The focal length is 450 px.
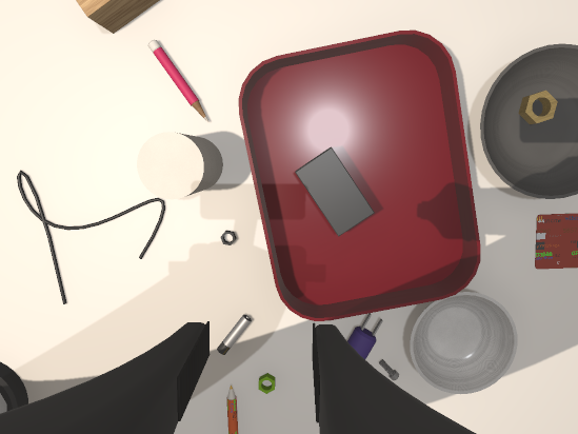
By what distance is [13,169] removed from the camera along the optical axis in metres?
0.436

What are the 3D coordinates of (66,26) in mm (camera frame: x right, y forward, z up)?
(-201, 417, 172)

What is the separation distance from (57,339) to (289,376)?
235 mm

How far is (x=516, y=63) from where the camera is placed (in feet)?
1.232

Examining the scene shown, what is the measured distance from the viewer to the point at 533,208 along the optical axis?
425 millimetres

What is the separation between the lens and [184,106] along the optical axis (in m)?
0.423

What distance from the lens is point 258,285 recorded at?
1.455 feet

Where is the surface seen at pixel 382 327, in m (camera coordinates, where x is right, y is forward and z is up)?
(0.094, 0.445, -0.110)

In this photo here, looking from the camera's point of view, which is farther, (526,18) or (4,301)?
(4,301)

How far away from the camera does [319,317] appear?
1.333ft

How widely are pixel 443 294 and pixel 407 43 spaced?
0.227m

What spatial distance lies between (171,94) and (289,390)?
31.2 cm

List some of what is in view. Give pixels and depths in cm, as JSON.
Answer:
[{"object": "tray", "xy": [391, 160], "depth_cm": 42.0}, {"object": "cylinder", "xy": [178, 164], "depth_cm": 34.7}, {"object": "plug", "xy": [363, 338], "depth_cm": 42.4}, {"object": "pen", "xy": [176, 77], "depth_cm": 41.0}, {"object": "box", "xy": [334, 192], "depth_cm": 39.5}, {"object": "battery", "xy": [234, 334], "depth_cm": 44.0}]

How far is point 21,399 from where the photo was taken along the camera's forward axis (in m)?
0.457

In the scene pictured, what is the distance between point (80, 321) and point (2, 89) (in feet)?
0.759

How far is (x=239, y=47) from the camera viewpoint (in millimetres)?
414

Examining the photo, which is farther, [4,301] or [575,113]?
[4,301]
